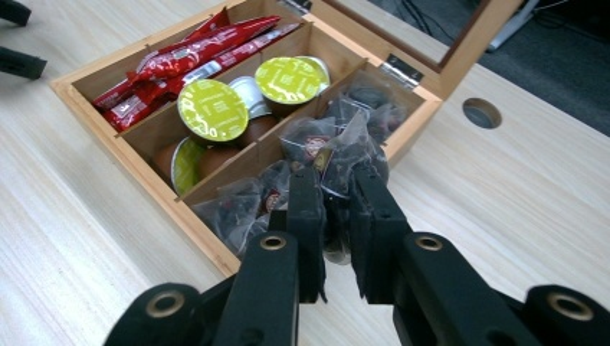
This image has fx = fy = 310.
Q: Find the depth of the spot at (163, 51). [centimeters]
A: 25.9 cm
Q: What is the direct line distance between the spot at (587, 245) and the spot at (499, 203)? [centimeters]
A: 8.8 cm
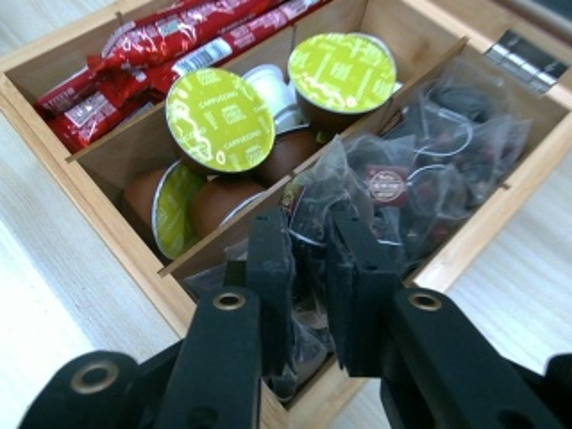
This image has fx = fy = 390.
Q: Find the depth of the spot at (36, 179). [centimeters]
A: 24.4 cm
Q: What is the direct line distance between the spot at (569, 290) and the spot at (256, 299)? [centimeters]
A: 24.8 cm
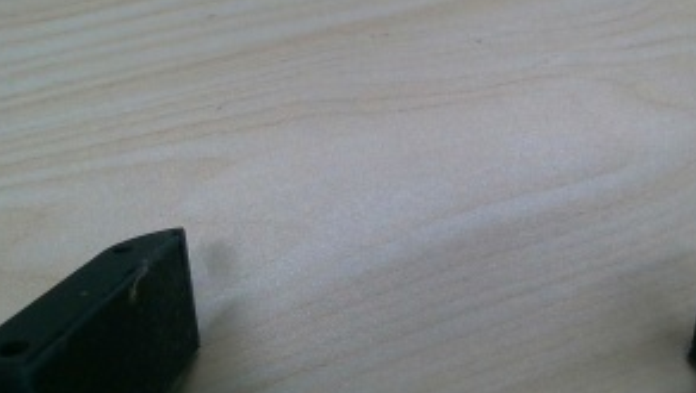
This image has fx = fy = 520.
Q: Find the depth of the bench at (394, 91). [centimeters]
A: 15.9 cm
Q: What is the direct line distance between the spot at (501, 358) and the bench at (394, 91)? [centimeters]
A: 8.4 cm
